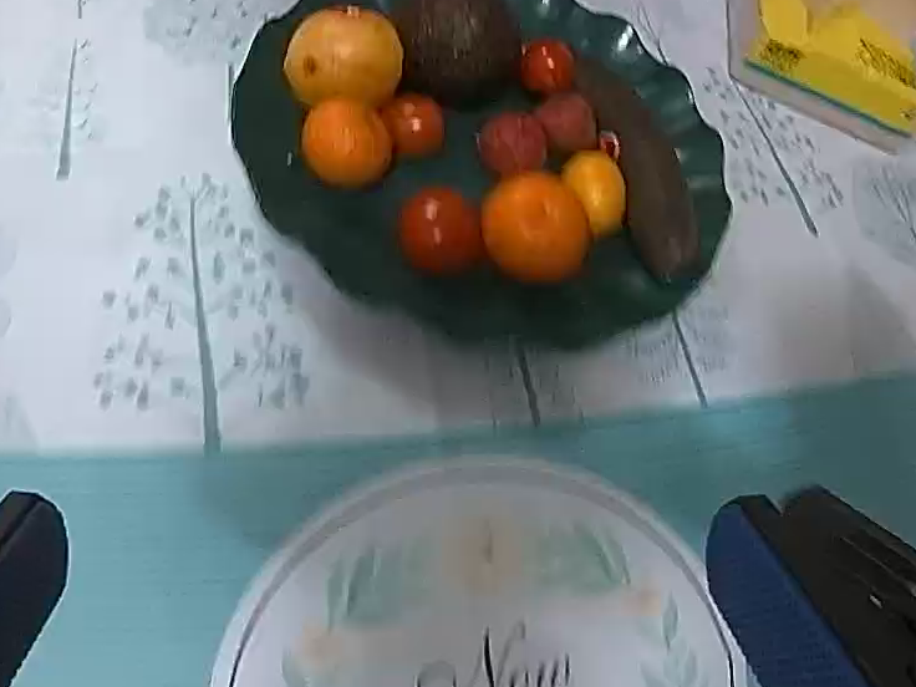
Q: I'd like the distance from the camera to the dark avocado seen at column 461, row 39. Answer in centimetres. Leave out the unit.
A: 33.5
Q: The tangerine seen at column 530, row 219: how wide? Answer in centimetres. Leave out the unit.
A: 4.6
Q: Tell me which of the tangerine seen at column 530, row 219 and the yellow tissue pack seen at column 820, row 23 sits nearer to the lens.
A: tangerine
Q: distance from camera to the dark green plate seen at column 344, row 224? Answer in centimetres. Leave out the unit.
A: 33.0
